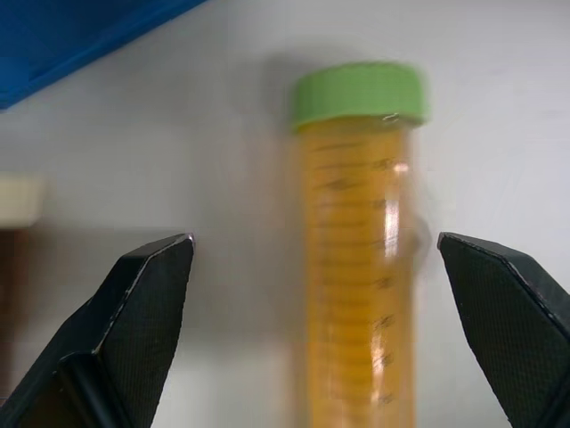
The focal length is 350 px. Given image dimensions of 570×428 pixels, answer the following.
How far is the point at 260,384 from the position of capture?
0.104 metres

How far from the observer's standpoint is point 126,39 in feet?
0.348

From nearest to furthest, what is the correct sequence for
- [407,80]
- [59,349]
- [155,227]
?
1. [59,349]
2. [407,80]
3. [155,227]

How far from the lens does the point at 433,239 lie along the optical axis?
10.4 cm

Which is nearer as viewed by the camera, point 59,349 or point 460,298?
point 59,349

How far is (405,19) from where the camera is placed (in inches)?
4.15

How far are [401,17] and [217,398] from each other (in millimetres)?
125

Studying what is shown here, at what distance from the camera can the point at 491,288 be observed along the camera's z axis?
0.248 ft

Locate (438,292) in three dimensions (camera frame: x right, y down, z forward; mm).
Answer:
(45, 23, 103)

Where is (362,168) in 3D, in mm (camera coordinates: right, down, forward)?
(19, -11, 87)

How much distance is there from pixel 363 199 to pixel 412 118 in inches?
0.90

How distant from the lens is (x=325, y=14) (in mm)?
106

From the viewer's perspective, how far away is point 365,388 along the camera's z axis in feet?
0.294

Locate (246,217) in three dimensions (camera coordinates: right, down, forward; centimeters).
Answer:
(-1.1, 0.1, 10.5)

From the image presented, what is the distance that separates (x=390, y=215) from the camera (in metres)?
0.090

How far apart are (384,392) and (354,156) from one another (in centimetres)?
6.1

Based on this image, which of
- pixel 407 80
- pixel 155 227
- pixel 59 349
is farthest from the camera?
pixel 155 227

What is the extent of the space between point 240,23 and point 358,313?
9.0cm

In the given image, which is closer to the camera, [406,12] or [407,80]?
[407,80]

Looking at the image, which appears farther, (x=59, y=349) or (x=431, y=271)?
(x=431, y=271)

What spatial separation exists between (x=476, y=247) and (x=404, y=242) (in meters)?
0.024

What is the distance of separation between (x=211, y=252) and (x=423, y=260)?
0.062 metres

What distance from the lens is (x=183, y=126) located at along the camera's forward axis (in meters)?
0.106
